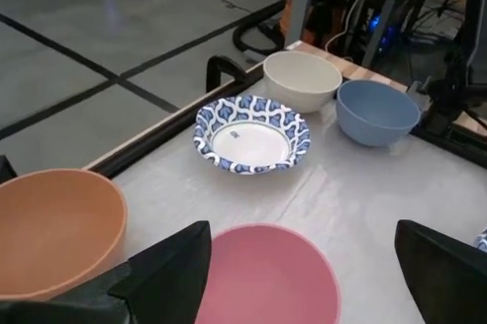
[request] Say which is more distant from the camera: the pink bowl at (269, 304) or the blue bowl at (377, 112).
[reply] blue bowl
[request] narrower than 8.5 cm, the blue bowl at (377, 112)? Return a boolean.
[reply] false
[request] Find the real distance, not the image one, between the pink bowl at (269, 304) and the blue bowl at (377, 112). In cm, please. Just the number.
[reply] 45.6
